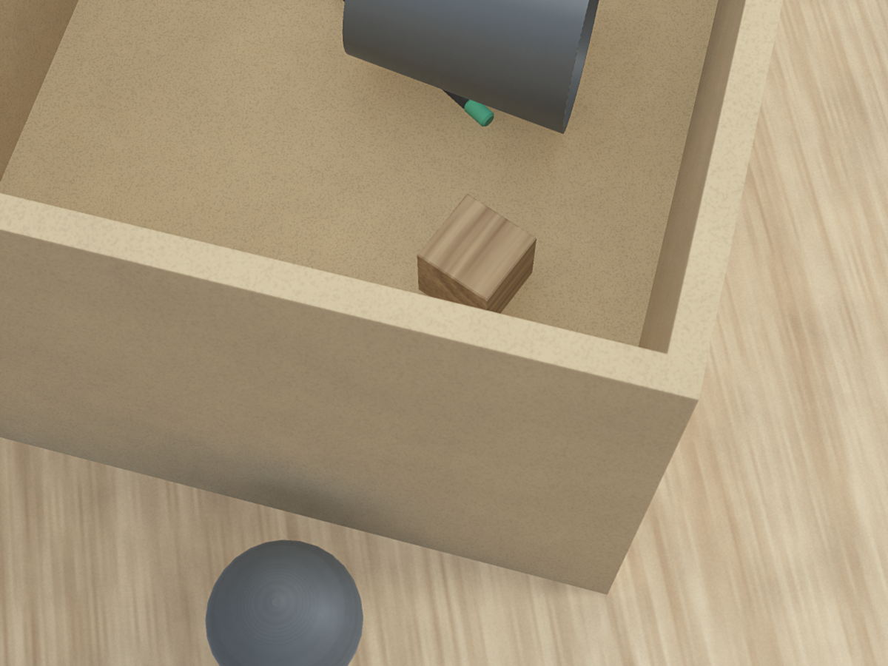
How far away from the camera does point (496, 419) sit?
0.407 metres

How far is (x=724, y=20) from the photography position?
20.45 inches

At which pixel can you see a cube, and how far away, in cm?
[476, 258], 57.3 cm

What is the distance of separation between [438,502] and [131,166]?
0.224 m

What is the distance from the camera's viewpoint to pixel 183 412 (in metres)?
0.483

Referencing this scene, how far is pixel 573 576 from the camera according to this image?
547 millimetres

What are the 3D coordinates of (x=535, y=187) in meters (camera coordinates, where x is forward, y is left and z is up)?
(0.623, -0.039, 0.062)

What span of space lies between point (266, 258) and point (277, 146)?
0.883 ft

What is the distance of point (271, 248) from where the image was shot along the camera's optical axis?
612 mm

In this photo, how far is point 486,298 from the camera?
566 mm

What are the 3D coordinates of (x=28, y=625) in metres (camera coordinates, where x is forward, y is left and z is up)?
(0.555, 0.158, -0.112)

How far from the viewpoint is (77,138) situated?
0.633 meters

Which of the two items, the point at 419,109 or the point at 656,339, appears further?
the point at 419,109

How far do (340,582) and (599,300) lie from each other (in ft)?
0.551

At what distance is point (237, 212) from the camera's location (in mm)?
619

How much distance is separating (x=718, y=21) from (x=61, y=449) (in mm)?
312

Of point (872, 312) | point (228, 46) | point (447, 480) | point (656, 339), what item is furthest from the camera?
point (228, 46)

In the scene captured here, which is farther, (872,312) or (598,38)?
(598,38)
